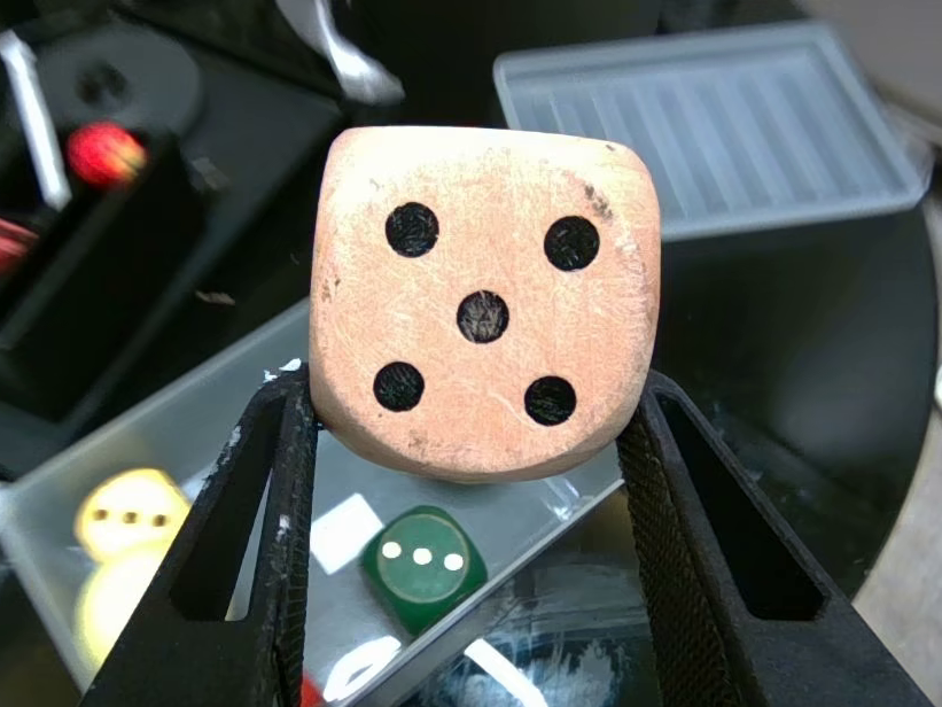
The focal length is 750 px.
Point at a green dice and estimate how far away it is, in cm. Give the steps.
Position in the image: (422, 568)
Opposite edges: (380, 598), (464, 531)
Span in pixels = √((464 - 380)² + (598 - 531)²) = 107 px
Real span ≈ 5.0 cm
Distance from the camera = focal length × real span / span in pixels = 750 × 5.0 / 107 = 35.0 cm
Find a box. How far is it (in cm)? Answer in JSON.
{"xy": [204, 425], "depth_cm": 39.6}
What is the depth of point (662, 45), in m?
0.575
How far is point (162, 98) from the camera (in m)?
0.551
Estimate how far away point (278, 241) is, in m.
0.513
